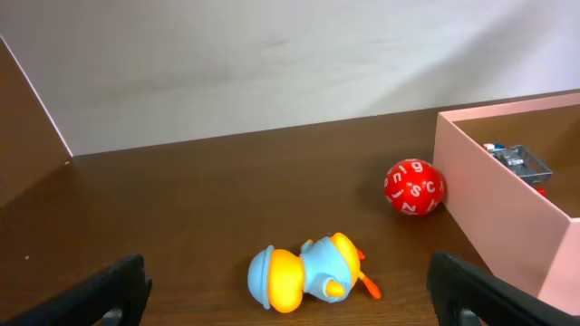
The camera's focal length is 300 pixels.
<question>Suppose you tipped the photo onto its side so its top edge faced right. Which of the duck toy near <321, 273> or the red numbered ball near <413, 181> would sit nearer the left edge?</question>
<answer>the duck toy</answer>
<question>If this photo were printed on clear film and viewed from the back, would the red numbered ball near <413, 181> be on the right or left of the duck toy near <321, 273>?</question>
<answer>left</answer>
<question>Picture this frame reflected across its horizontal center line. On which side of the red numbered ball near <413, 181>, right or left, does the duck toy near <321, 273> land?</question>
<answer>left</answer>
